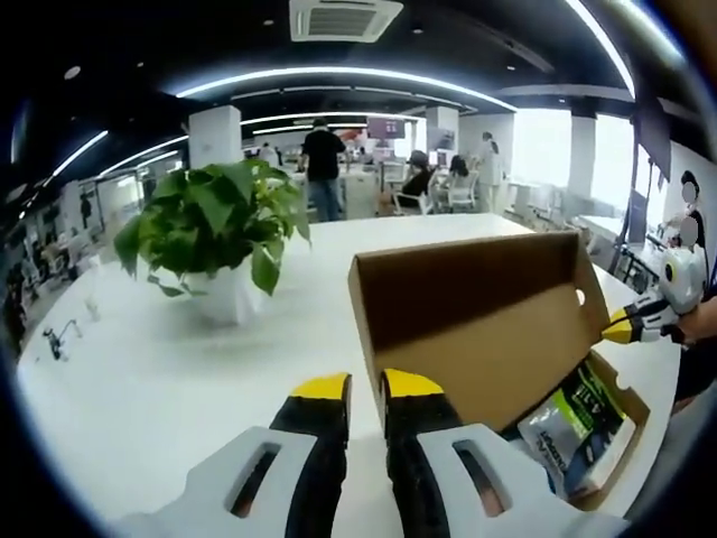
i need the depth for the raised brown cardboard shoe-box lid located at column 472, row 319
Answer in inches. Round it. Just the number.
7
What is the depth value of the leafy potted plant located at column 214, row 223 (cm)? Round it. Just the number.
23
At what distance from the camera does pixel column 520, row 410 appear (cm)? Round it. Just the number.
15
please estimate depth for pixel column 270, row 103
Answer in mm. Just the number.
4374
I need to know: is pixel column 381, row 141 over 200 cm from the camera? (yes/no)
yes
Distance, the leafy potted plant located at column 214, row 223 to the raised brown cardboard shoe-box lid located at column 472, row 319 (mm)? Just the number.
279
